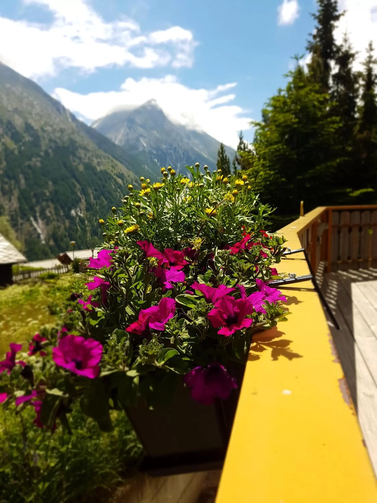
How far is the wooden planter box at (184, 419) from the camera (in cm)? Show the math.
Edge pixels: (125, 410), (235, 410)
True span ≈ 29.2 cm
Span in pixels = 235 - 125 = 110 px
Focal length ≈ 310 px
Distance from the camera = focal length × true span / span in pixels = 310 × 29.2 / 110 = 82.3 cm
